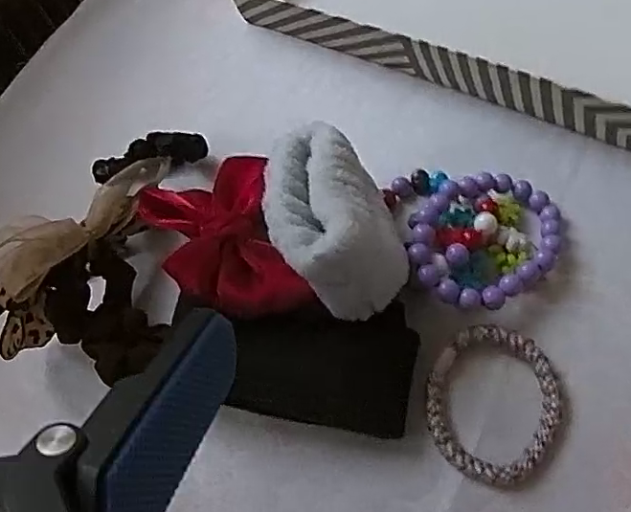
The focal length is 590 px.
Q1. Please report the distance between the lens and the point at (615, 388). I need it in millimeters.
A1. ~203 mm

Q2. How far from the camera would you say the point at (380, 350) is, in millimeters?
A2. ~223 mm

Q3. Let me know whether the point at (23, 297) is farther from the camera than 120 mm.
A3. yep

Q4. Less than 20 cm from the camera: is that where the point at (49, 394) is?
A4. nope

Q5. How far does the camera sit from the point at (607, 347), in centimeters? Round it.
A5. ~21 cm

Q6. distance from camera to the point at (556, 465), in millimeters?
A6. ~199 mm

